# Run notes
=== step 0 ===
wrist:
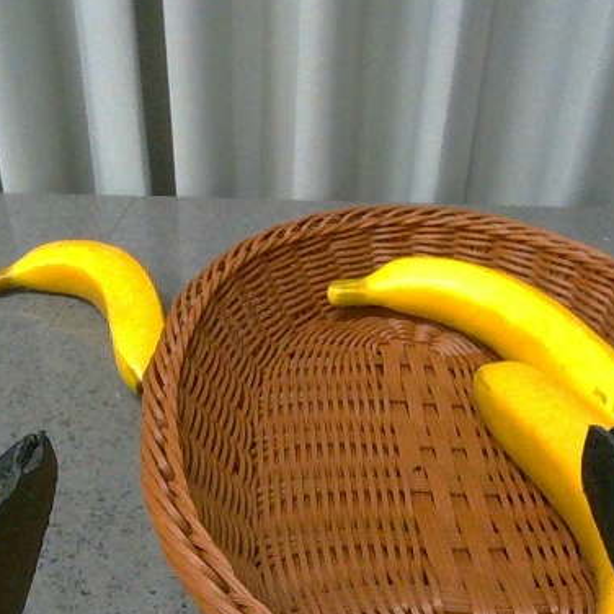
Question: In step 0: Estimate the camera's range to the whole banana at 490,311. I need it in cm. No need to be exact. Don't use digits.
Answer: Thirty-six centimetres

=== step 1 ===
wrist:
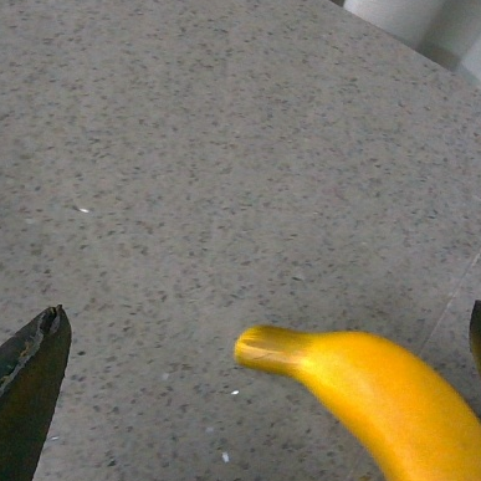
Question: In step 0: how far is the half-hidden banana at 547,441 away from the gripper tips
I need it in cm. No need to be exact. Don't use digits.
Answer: Twenty-one centimetres

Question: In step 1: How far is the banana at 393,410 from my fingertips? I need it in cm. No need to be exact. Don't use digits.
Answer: Ten centimetres

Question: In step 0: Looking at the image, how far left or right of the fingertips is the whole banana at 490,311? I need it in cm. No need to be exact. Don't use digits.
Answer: Right by thirteen centimetres

